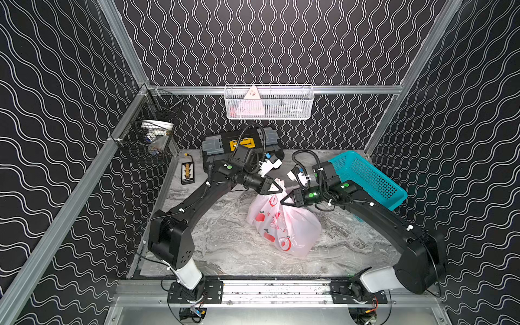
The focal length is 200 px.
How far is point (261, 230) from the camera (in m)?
0.837
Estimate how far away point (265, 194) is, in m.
0.709
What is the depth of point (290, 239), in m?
0.776
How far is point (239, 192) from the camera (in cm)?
104.6
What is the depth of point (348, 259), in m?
0.844
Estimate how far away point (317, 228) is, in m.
0.823
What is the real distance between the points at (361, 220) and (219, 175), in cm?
41.1
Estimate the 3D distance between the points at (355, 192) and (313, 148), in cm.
72.2
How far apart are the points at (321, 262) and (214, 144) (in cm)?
72.5
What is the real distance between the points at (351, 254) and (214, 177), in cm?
67.4
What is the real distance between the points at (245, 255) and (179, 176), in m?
0.566
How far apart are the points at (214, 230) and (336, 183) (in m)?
0.576
